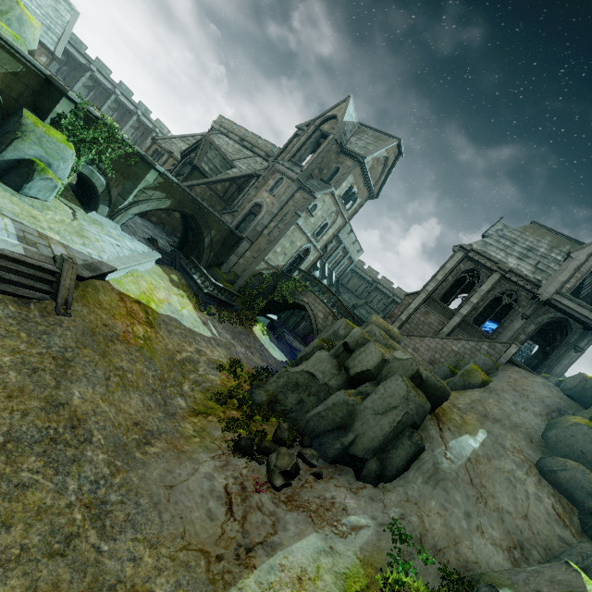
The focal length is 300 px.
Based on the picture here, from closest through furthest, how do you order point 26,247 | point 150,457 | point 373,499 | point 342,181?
1. point 150,457
2. point 373,499
3. point 26,247
4. point 342,181

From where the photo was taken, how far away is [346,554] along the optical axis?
25.7 feet

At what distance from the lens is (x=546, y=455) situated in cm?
1380

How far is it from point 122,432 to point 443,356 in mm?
21438

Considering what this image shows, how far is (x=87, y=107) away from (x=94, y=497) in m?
17.6

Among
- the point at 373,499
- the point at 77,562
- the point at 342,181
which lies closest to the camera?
the point at 77,562

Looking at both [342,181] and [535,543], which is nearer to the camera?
[535,543]

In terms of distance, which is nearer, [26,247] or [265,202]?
[26,247]

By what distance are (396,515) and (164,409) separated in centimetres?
868

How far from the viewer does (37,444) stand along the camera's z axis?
644 centimetres

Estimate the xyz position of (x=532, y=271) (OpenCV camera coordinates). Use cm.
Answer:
(1929, -200, 2416)

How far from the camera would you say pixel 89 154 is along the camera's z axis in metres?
16.3

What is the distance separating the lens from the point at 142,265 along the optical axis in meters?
19.5

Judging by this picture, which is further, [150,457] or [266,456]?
[266,456]

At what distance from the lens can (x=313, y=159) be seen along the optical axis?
28.0m

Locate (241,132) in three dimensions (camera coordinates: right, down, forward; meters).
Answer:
(-7.24, -21.86, 39.62)

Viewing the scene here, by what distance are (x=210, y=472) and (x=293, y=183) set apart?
24.8 meters

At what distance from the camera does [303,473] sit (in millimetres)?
10148

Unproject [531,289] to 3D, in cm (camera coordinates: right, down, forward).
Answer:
(1863, -55, 2342)

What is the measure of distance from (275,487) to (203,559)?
2.86 metres

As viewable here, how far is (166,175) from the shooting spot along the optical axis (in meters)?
19.7

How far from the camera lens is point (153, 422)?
10.0 metres

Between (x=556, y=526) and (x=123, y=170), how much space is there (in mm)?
26532
